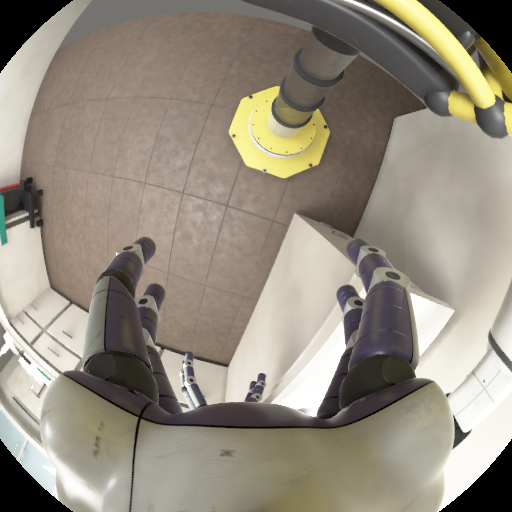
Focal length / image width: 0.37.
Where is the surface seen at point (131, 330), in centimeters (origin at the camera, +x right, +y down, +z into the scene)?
(-5.3, 3.2, 6.4)

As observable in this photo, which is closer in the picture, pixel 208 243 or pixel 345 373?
pixel 345 373

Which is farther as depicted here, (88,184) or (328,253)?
(88,184)

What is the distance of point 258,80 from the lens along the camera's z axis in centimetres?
81.5

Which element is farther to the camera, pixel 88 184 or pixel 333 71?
pixel 88 184

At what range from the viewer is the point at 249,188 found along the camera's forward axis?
3.590 feet

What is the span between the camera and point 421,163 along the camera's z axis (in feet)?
2.13

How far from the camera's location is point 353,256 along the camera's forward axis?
0.17m

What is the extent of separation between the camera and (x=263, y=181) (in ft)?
3.54

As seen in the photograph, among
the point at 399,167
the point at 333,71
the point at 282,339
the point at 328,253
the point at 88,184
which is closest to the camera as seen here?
the point at 333,71

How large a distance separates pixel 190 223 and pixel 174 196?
0.684ft

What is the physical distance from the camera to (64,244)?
3.904 ft

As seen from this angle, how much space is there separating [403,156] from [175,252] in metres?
1.63

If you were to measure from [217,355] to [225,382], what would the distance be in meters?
0.29

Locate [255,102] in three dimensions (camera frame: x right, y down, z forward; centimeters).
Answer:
(-0.3, -88.7, 84.5)

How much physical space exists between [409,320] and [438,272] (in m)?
0.79

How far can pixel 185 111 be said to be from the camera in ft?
2.90

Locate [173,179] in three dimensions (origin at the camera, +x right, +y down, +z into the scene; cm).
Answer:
(-52.2, -48.4, 105.5)

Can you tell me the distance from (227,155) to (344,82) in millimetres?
975

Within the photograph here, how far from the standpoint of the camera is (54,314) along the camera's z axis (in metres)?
1.13

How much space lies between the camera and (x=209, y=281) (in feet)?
4.38

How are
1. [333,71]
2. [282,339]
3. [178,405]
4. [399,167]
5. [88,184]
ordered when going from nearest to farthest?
[178,405] → [333,71] → [282,339] → [399,167] → [88,184]

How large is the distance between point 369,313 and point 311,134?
1.03 meters
